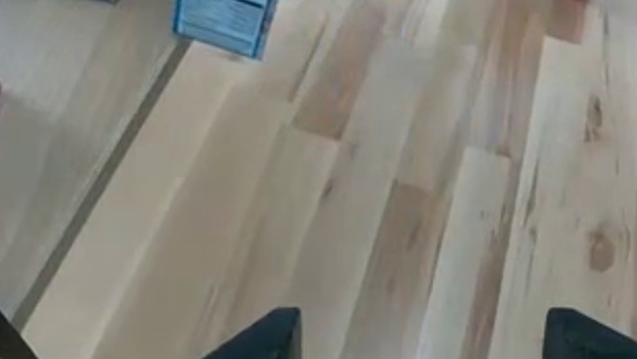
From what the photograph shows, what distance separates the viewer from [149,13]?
33.6 cm

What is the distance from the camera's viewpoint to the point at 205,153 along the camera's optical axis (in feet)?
1.553

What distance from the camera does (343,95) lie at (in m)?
0.514

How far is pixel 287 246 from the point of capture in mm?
436

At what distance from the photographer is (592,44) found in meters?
0.570

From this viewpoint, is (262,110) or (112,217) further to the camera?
(262,110)

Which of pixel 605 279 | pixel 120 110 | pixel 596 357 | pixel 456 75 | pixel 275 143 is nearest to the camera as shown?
pixel 596 357

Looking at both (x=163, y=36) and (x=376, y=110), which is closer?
(x=163, y=36)

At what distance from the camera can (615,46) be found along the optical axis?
0.571 meters

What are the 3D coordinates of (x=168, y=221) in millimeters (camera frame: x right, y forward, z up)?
(-96, 441, -28)

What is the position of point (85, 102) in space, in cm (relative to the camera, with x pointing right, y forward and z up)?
(-10.1, 30.2, 3.3)

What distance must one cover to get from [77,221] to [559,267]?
1.024 feet

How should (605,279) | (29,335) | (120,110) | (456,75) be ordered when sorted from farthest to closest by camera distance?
(456,75) > (605,279) > (29,335) > (120,110)

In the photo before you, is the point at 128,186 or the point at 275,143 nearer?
the point at 128,186

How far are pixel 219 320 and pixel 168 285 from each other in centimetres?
4.0

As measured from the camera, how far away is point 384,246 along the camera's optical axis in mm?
441

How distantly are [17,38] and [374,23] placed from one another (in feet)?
1.017

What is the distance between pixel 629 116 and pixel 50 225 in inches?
17.54

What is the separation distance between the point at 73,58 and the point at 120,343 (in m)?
0.168

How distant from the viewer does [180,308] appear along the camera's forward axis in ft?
1.334

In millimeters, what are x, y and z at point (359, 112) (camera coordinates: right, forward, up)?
(32, 506, 50)

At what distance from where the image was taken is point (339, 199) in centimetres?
46.0

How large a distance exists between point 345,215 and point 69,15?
209mm
